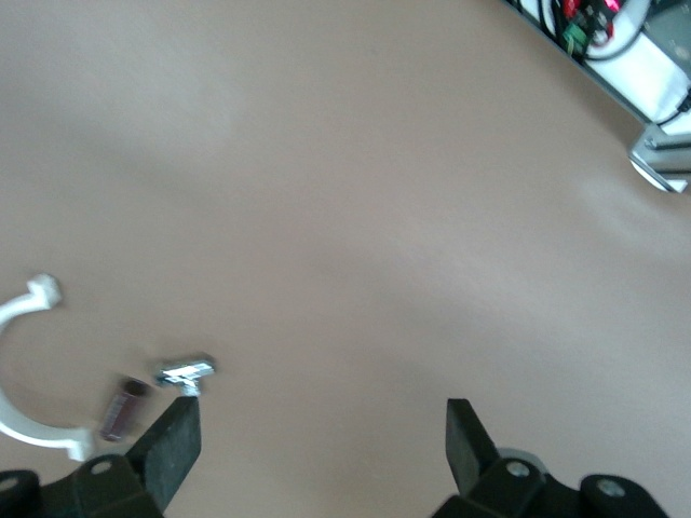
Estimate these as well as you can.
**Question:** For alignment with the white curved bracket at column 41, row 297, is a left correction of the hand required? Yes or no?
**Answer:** yes

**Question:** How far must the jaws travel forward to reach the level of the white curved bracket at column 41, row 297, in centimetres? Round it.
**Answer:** 25

